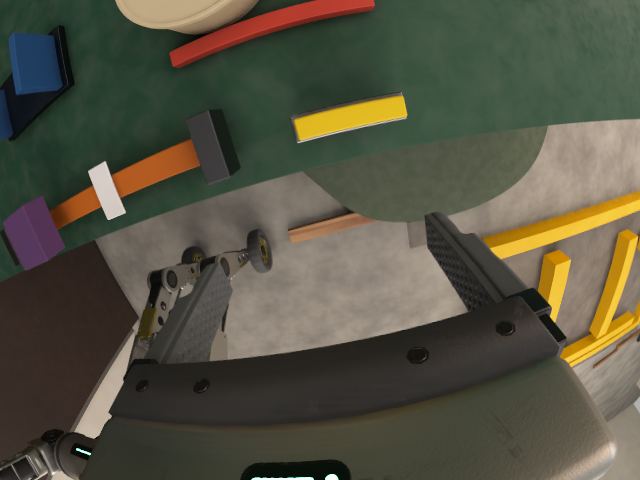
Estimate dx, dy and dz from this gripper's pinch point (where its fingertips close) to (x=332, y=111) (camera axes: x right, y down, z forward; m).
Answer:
(0.010, -0.130, 0.107)

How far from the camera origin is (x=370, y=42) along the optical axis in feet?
0.994

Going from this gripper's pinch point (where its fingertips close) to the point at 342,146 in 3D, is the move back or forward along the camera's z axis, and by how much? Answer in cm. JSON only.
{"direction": "forward", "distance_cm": 21.1}

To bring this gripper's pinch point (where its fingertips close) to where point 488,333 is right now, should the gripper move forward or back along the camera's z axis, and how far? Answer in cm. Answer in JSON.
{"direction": "back", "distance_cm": 9.9}

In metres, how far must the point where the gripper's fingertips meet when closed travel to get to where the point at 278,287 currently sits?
1.467

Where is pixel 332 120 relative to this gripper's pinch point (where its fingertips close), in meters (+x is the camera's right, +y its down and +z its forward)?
(0.010, -0.122, 0.111)

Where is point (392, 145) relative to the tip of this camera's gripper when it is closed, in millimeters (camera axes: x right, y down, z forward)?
(94, -132, 210)

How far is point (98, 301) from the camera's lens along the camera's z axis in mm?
1373

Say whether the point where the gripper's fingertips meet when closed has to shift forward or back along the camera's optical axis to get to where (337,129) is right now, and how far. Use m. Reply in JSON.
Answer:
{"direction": "forward", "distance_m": 0.115}

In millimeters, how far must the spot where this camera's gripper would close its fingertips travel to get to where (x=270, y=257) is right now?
1295

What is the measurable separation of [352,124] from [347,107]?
1.7cm

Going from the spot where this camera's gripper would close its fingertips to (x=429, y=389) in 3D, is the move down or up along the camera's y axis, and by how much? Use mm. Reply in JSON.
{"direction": "down", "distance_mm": 20}

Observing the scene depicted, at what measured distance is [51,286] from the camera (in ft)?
3.438

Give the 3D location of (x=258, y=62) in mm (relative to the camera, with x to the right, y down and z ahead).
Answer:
(-77, -222, 314)

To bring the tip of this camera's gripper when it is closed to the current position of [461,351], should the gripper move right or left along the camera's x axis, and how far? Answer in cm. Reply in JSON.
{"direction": "right", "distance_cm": 2.7}

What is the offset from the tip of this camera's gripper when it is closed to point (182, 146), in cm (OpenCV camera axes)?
(-16.7, -12.1, 16.1)

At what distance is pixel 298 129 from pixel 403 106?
105 mm

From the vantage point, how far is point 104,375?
50.00 inches

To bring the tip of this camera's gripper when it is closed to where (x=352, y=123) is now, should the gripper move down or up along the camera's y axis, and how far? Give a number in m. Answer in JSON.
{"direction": "up", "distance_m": 0.120}

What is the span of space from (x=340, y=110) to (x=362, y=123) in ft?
0.081
